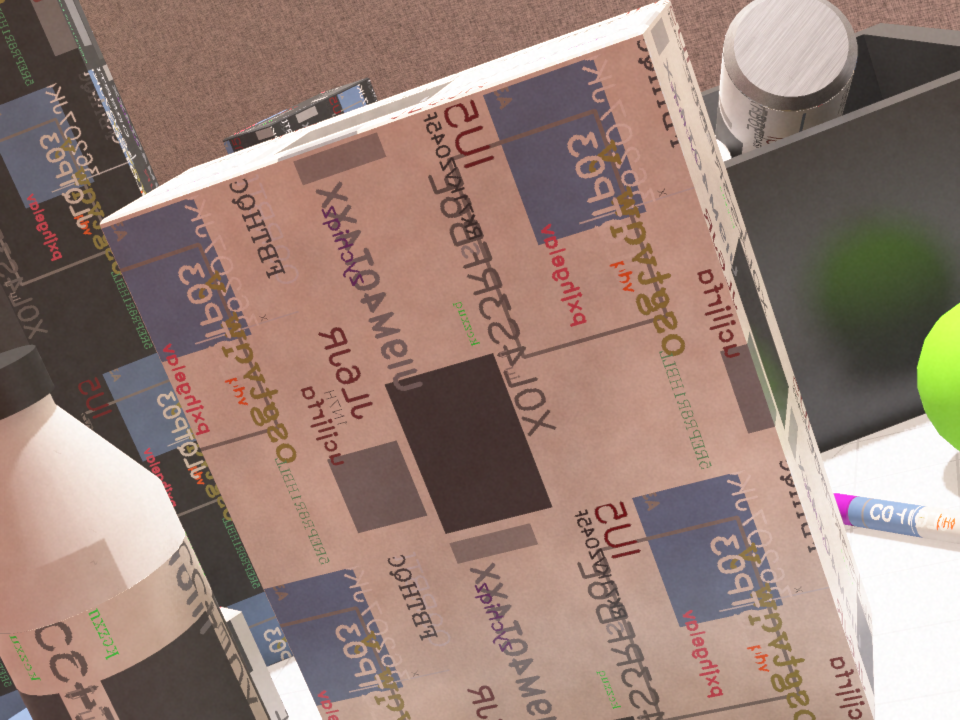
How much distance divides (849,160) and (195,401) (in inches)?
10.79

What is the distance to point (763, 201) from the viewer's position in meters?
0.57

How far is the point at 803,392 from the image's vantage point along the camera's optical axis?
58.6 centimetres

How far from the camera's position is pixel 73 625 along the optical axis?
0.42 metres

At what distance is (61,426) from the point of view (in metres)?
0.43

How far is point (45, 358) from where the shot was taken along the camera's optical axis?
1.822 feet

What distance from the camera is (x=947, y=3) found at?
308.0cm

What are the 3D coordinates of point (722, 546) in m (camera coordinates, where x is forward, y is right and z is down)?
(0.401, 0.064, 0.050)

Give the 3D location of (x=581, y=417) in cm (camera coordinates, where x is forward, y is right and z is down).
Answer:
(39.7, 2.7, 1.5)

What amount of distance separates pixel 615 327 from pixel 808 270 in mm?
210

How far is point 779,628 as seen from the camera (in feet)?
1.33

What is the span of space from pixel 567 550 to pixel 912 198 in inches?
9.40

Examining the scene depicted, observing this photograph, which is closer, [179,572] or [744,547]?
[744,547]

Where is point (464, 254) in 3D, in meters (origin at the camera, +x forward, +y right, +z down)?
(0.388, -0.004, -0.027)

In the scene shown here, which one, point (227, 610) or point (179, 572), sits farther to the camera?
point (227, 610)

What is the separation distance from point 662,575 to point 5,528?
0.591ft

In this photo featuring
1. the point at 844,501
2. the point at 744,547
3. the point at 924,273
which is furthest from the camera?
the point at 924,273

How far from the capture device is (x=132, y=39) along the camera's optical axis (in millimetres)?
4887

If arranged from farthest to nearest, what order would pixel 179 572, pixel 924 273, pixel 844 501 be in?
pixel 924 273 → pixel 844 501 → pixel 179 572

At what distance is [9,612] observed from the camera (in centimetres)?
41.8

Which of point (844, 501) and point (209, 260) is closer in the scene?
point (209, 260)

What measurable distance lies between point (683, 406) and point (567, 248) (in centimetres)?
5.1

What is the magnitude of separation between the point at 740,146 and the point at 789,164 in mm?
89
